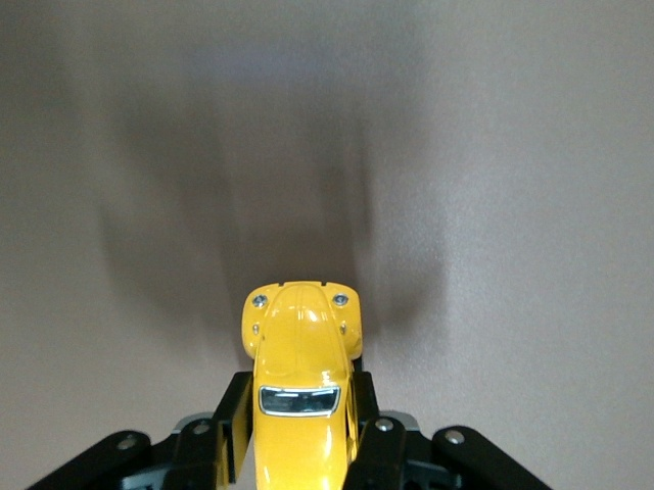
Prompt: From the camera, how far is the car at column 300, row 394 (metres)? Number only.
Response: 0.133

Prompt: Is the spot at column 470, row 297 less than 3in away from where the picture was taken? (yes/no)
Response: no

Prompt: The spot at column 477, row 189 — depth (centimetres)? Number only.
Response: 15.4

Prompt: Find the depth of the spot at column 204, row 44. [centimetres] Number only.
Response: 15.1

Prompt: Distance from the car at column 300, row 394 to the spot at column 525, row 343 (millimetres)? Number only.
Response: 97

